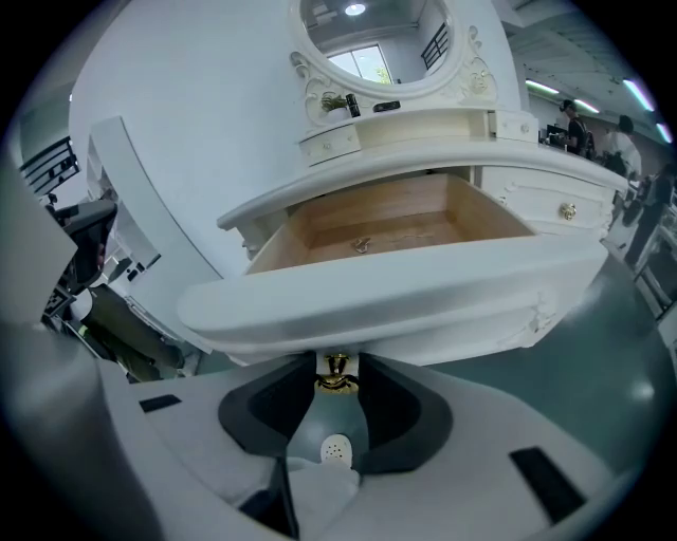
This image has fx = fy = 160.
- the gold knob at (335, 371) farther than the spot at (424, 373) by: 3.3 centimeters
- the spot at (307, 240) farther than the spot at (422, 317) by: 24.3 centimeters
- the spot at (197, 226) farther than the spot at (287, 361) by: 74.7 centimeters
